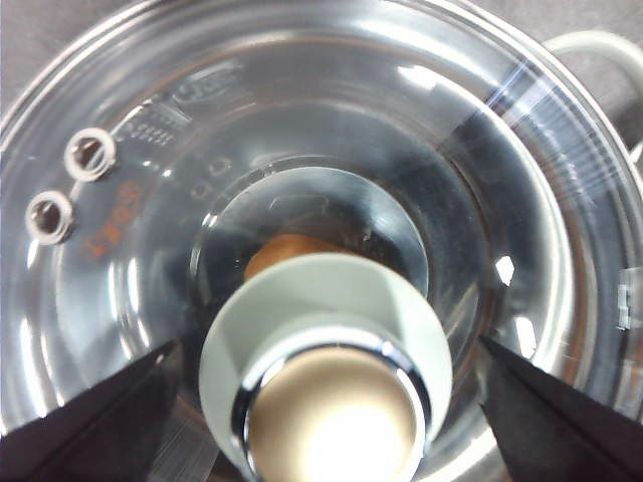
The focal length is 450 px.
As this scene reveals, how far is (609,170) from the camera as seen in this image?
0.16 meters

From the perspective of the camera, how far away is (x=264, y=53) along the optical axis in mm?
162

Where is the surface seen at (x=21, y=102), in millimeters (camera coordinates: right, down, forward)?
(-95, -42, 139)

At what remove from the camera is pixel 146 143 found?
179 mm

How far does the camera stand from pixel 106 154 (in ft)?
0.47

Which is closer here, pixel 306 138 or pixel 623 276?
pixel 623 276

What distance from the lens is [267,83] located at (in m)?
0.19

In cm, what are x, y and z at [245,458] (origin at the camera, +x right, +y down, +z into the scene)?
(-2.0, 4.9, 10.3)

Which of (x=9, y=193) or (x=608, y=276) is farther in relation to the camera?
(x=608, y=276)

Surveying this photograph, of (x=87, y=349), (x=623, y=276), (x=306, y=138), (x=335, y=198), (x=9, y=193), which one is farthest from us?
(x=335, y=198)

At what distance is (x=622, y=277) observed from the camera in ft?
0.55

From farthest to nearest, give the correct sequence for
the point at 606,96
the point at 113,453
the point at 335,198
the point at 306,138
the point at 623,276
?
the point at 606,96
the point at 335,198
the point at 306,138
the point at 623,276
the point at 113,453

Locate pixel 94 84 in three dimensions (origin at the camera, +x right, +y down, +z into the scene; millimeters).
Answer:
(-74, -48, 142)

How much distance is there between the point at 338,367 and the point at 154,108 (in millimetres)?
117

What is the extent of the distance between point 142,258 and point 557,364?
19.6 cm

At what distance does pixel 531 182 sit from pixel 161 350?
149mm

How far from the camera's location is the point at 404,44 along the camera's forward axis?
0.15 m

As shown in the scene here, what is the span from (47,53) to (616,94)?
35.5 cm

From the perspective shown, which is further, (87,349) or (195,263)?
(195,263)

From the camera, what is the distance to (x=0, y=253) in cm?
15.2

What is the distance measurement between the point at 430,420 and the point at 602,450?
4.3cm

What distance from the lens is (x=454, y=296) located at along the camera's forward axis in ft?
0.84

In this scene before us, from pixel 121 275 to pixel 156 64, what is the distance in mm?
108
